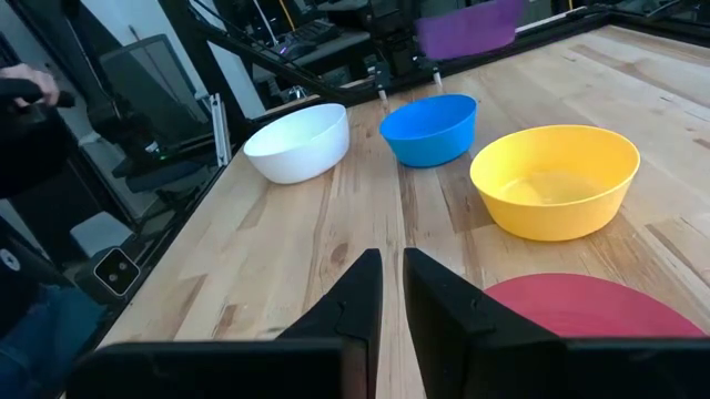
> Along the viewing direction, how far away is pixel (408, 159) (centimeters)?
The camera is 42.9 centimeters from pixel (408, 159).
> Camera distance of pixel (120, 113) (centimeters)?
It's 74.6 centimeters away.
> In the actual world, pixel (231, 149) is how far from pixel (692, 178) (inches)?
Around 27.8 inches.
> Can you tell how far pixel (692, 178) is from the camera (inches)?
Pixel (692, 178) sits about 11.3 inches away.
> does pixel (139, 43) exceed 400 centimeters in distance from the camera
no
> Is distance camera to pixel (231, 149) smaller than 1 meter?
yes
